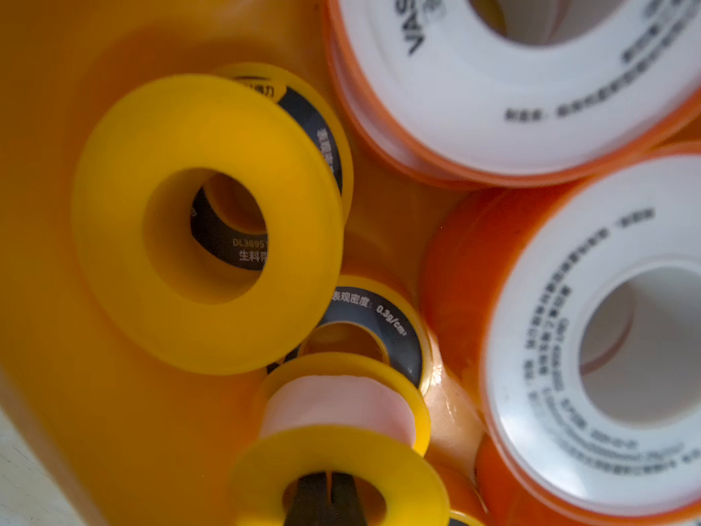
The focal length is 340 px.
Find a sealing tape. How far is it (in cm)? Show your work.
Pixel: (638, 439)
Edges: (611, 173), (611, 525)
Size in pixels = 525 − 173 = 352 px
True size ≈ 6.5 cm
Depth = focal length × true size / size in pixels = 340 × 6.5 / 352 = 6.3 cm
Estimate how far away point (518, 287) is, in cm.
6.3
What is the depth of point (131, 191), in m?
0.067
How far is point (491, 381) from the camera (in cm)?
6.7
